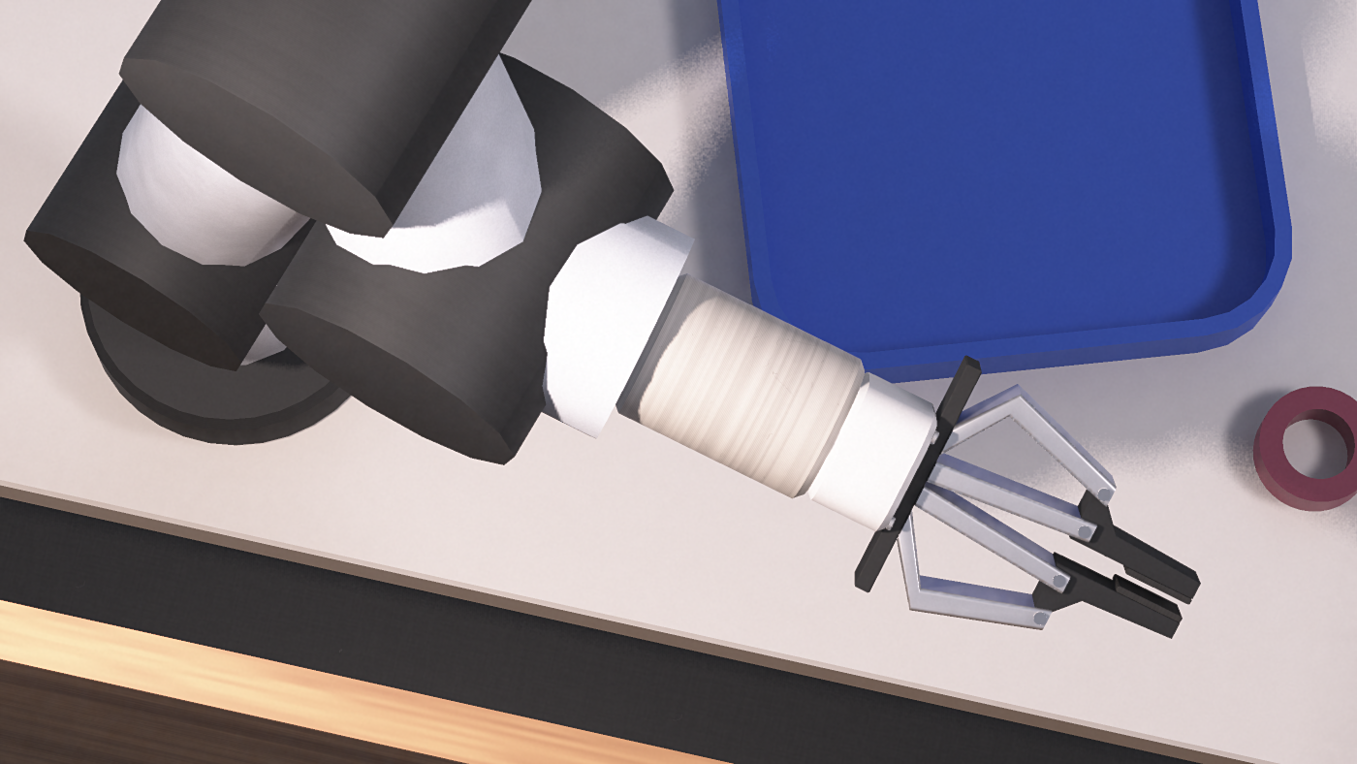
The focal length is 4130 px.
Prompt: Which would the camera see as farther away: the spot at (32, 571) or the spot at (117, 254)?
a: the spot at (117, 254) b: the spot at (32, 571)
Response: b

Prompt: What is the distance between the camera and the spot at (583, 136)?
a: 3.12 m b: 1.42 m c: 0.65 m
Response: b

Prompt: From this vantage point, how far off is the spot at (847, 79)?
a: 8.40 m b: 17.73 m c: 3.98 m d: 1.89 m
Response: d

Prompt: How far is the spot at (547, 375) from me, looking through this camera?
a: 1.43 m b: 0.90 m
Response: a

